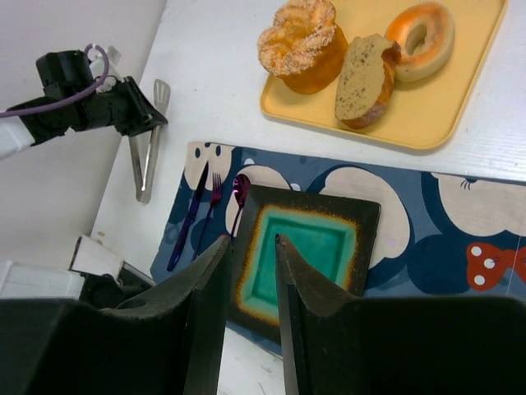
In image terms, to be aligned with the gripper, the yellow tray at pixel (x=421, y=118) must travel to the left.
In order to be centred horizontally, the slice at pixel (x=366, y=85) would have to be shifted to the left.
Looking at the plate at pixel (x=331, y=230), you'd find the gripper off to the left in this shot.
